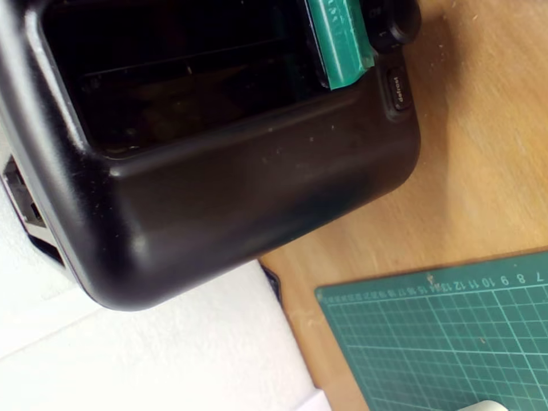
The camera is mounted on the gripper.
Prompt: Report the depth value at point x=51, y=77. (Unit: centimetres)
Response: roughly 15.5 cm

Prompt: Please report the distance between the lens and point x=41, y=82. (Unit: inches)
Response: roughly 6.1 in

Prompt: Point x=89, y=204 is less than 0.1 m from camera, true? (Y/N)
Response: N

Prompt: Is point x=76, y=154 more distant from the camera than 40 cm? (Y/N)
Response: N

